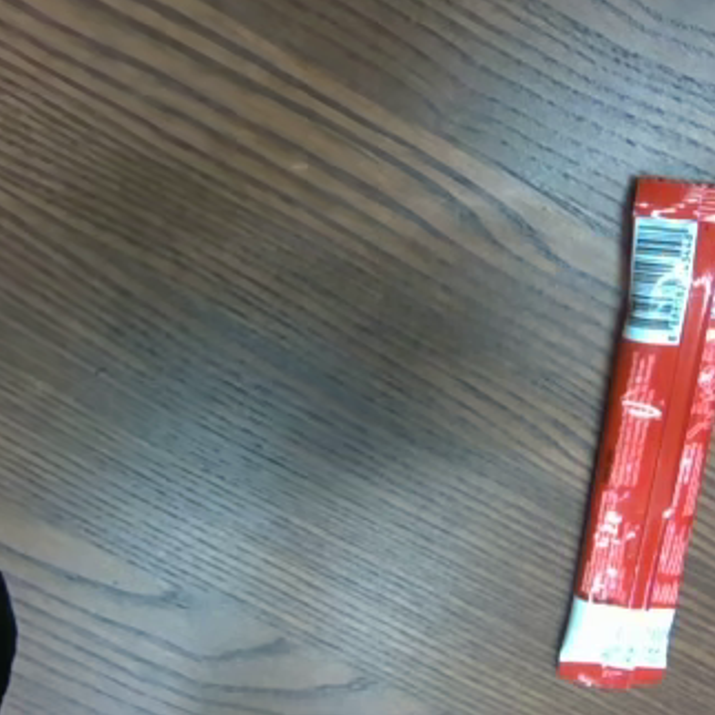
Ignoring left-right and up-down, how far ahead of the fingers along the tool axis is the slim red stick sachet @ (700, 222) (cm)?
About 11.3 centimeters along the axis.

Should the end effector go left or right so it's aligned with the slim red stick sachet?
Right.

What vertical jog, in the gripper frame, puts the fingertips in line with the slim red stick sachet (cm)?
2.1 centimeters up in the tool frame.

